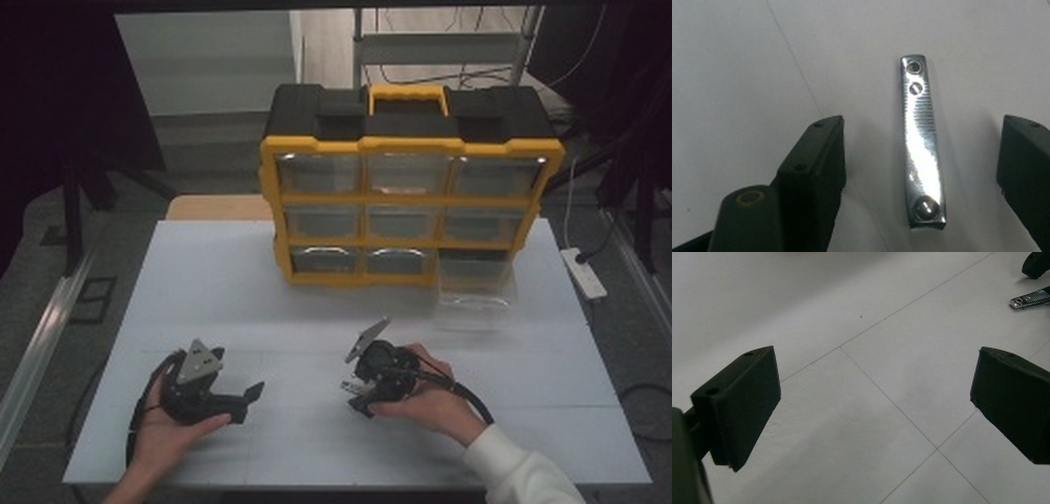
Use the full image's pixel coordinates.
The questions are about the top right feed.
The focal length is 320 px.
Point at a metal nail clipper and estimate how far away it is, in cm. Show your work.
Location: (921, 142)
Endpoints: (912, 55), (927, 228)
Apparent size = √((927 - 912)² + (228 - 55)²) = 174 px
Real size ≈ 5.7 cm
Depth = focal length · real size / apparent size = 320 · 5.7 / 174 = 10.5 cm
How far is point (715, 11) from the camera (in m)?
0.120
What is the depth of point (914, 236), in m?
0.106
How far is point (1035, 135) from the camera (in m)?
0.079
